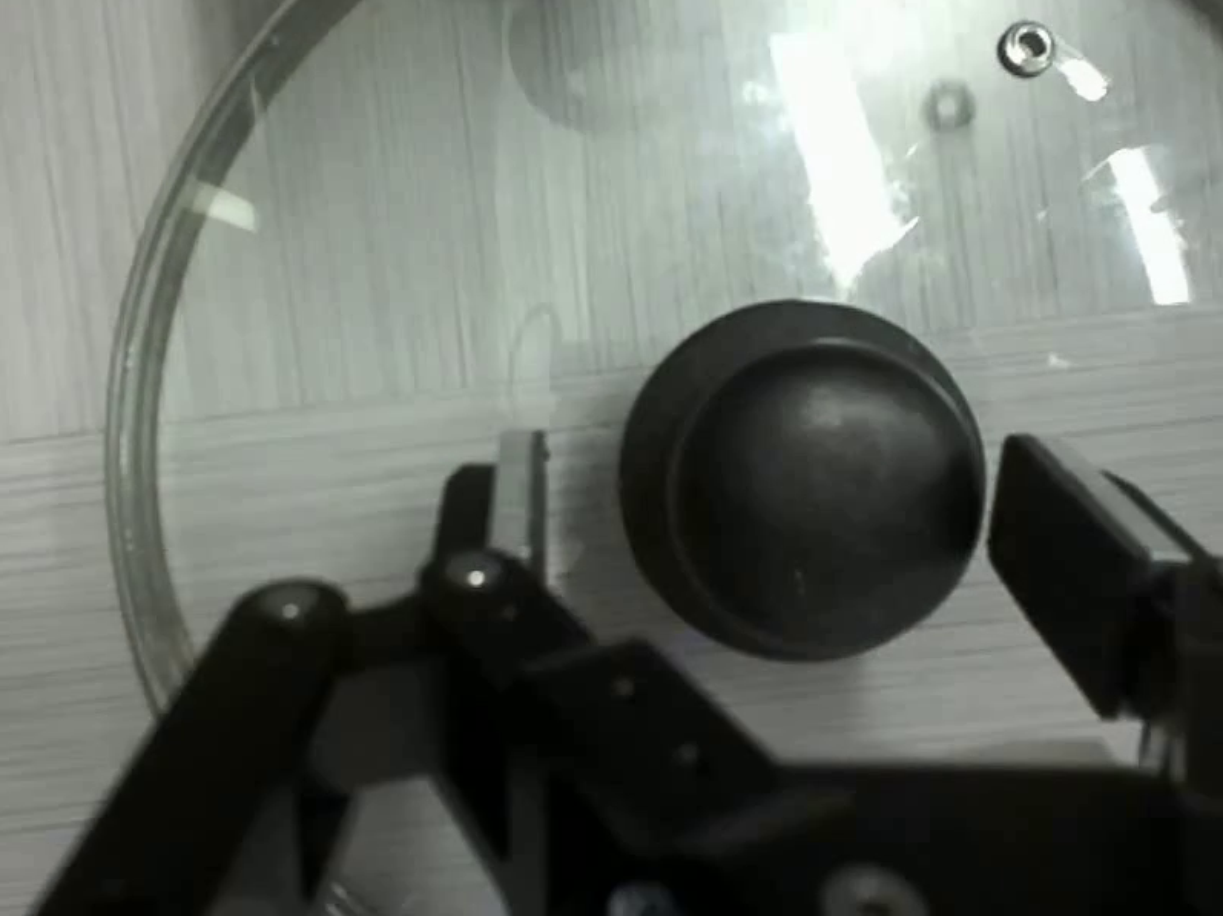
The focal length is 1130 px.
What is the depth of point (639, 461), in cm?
17.9
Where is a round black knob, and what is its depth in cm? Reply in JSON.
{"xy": [803, 453], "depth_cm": 16.6}
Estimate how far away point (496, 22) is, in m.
0.218
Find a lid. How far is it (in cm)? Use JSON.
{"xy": [824, 135], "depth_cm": 21.6}
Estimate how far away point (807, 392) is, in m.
0.168
